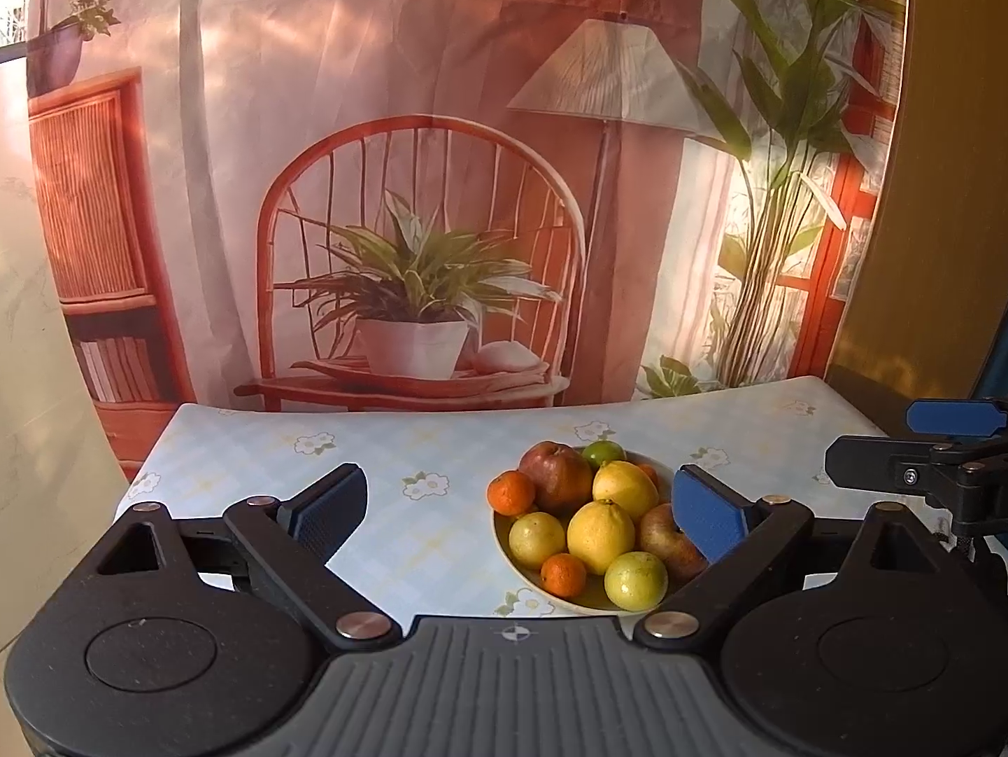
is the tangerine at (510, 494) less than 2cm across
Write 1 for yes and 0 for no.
0
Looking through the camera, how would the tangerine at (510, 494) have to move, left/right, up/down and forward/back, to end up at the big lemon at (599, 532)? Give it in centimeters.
right by 6.3cm; down by 1.9cm; back by 3.8cm
